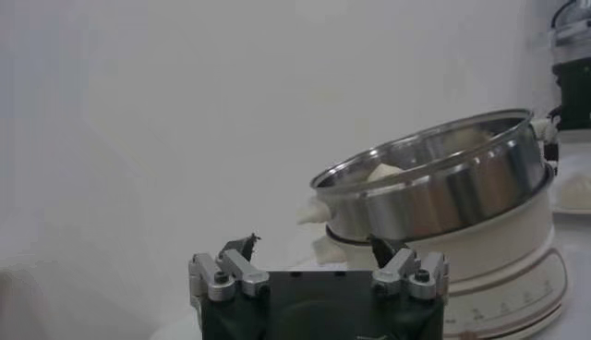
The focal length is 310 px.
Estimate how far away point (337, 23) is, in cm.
74.2
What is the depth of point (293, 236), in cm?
74.2
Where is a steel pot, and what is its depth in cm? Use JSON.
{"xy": [471, 162], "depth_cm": 28.6}
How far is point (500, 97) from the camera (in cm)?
87.4
